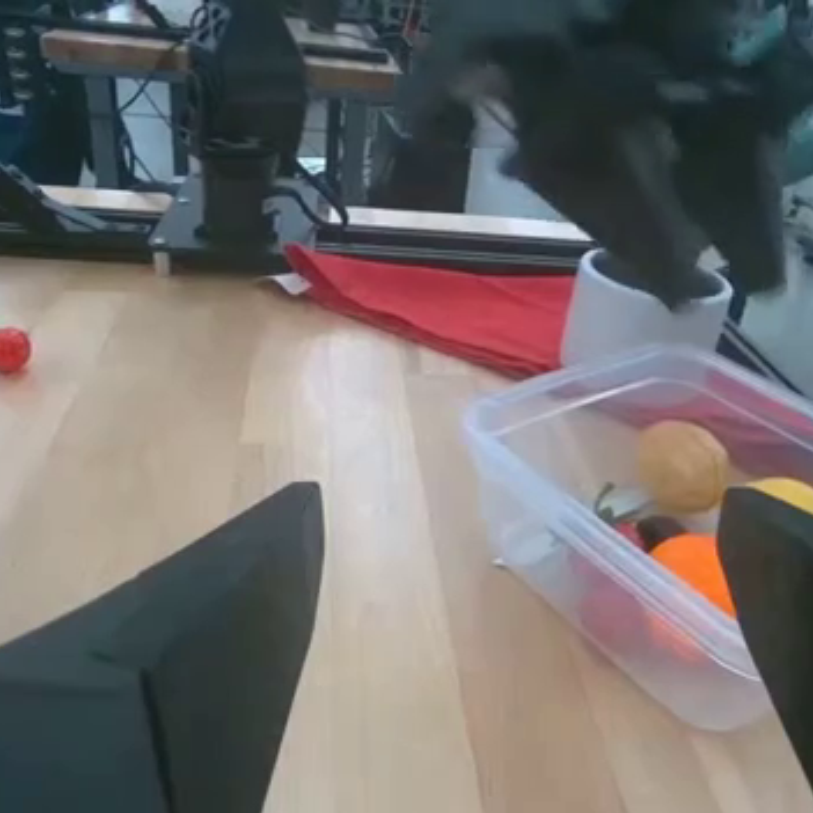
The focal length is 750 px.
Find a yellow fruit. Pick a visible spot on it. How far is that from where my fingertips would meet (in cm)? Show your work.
Where the fingertips would meet: pixel (519, 536), depth ≈ 10.9 cm
Yellow fruit: pixel (677, 452), depth ≈ 37.1 cm
Forward = object depth - fingertip depth = 37.1 - 10.9 = 26.2 cm
Right of the fingertips ≈ 10.4 cm
Down from the fingertips ≈ 0.4 cm
Total distance = √(forward² + right² + down²) = √(26.2² + 10.4² + 0.4²) = 28.2 cm
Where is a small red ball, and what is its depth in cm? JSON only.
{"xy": [10, 348], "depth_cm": 42.8}
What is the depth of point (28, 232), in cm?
57.6
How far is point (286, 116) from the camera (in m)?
0.55
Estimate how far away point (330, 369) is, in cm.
48.4
